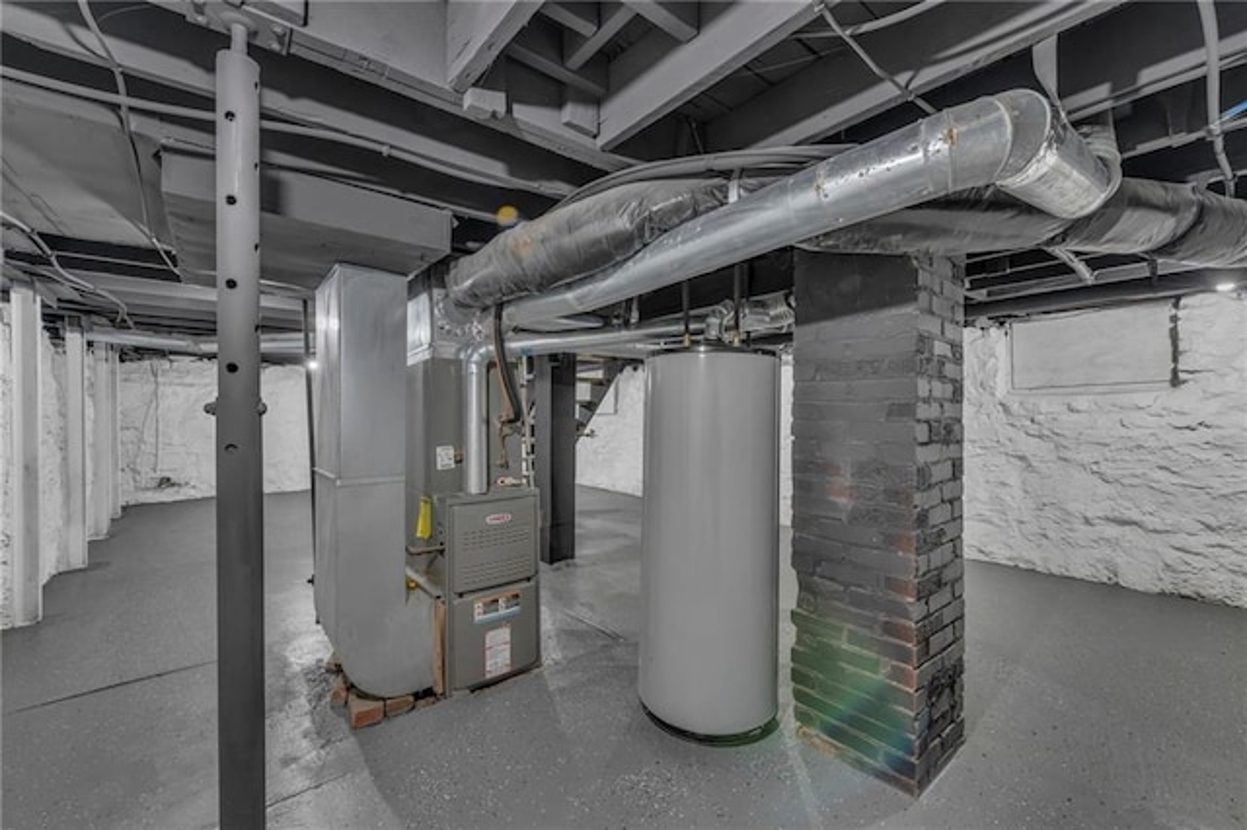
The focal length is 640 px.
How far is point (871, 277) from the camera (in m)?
2.27
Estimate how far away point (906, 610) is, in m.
2.17
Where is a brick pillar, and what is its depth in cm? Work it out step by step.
Position in the image: (879, 513)
Opposite edges: (871, 260), (883, 778)
Apparent size = sqrt((883 - 871)**2 + (778 - 260)**2) = 518 px
Physical size ~ 185.9 cm
Distance = focal length * physical size / apparent size = 640 * 185.9 / 518 = 229.7 cm
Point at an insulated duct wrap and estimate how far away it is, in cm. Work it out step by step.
Position in the image: (579, 238)
Opposite edges: (447, 289), (755, 184)
Apparent size = sqrt((755 - 447)**2 + (289 - 184)**2) = 325 px
Physical size ~ 105.1 cm
Distance = focal length * physical size / apparent size = 640 * 105.1 / 325 = 207.0 cm
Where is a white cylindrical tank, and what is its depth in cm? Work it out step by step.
Position in the image: (710, 542)
Opposite edges: (710, 737), (714, 351)
Apparent size = sqrt((714 - 710)**2 + (737 - 351)**2) = 386 px
Physical size ~ 149.1 cm
Distance = focal length * physical size / apparent size = 640 * 149.1 / 386 = 247.2 cm
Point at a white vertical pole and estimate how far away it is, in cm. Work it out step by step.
Position in the image: (26, 458)
Opposite edges: (22, 287), (26, 622)
Apparent size = sqrt((26 - 22)**2 + (622 - 287)**2) = 335 px
Physical size ~ 197.5 cm
Distance = focal length * physical size / apparent size = 640 * 197.5 / 335 = 377.3 cm
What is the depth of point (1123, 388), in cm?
438.7
